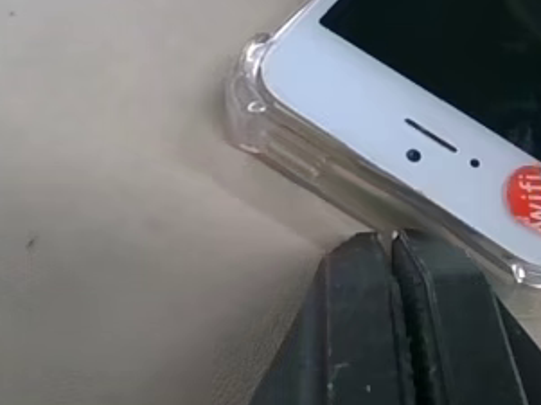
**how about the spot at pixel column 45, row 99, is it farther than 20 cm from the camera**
no

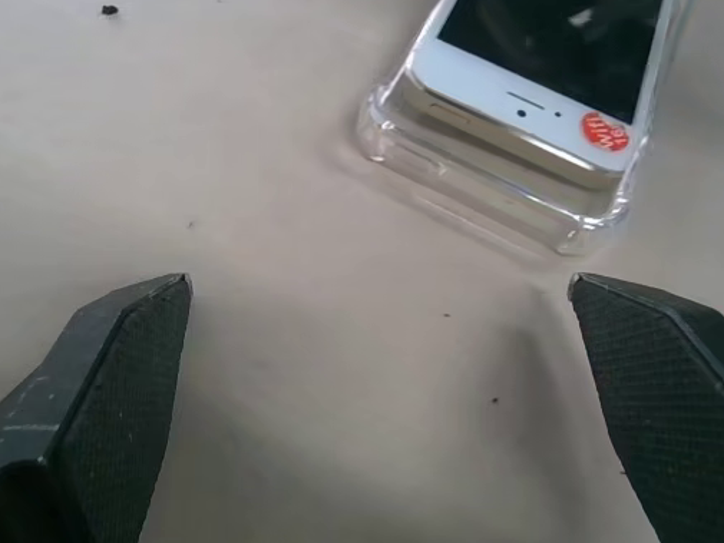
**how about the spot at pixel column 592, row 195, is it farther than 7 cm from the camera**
yes

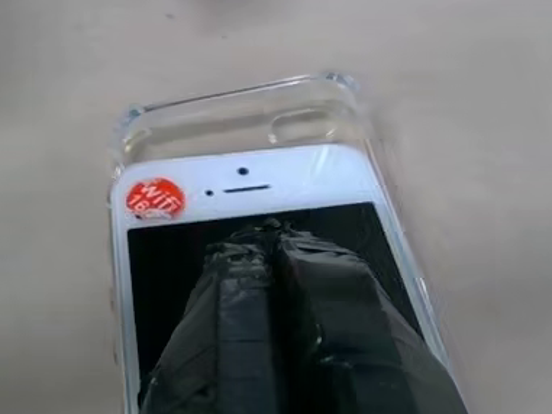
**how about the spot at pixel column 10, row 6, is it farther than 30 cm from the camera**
no

